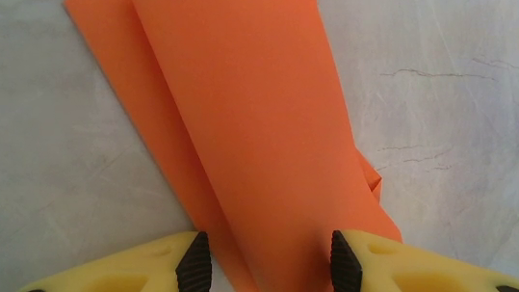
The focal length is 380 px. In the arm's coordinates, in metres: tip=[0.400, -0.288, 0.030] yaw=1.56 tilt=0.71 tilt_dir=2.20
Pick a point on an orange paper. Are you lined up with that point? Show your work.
Orange paper: pixel (243, 95)
Where the gripper would land if lowered straight down: (268, 249)
Offset right in the picture ≈ -0.008 m
Offset up in the picture ≈ 0.038 m
Picture right, in the arm's axes = (cos(yaw), sin(yaw)) = (cos(1.56), sin(1.56)) = (0.011, 1.000)
Picture up, in the arm's axes = (-sin(yaw), cos(yaw)) = (-1.000, 0.011)
Move = offset right * picture right + offset up * picture up = -0.008 * (0.011, 1.000) + 0.038 * (-1.000, 0.011) = (-0.038, -0.008) m
Target = tip + move = (0.400, -0.288) + (-0.038, -0.008) = (0.362, -0.296) m
Distance to move = sqrt((-0.038)^2 + (-0.008)^2) = 0.039 m
Lined up (within 0.02 m)? 0.039 >= 0.02, so no
